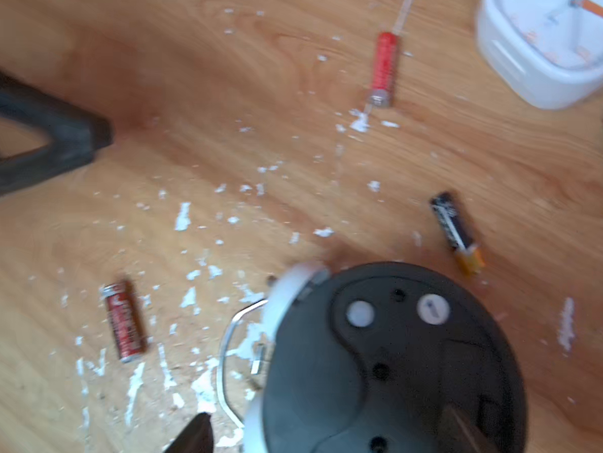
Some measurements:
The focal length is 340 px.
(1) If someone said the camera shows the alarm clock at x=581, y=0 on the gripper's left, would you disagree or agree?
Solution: Disagree.
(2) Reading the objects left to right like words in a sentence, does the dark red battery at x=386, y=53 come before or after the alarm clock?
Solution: Before.
